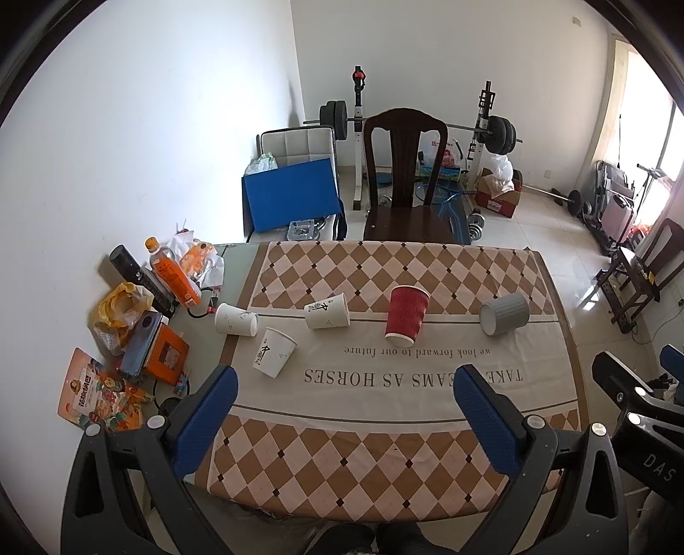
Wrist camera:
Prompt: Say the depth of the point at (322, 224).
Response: about 1.253 m

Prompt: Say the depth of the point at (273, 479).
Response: about 0.387 m

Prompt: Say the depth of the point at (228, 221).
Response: about 1.044 m

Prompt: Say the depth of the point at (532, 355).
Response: about 0.496 m

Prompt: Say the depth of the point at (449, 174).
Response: about 1.829 m

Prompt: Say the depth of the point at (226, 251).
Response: about 0.763 m

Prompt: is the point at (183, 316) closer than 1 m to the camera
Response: yes

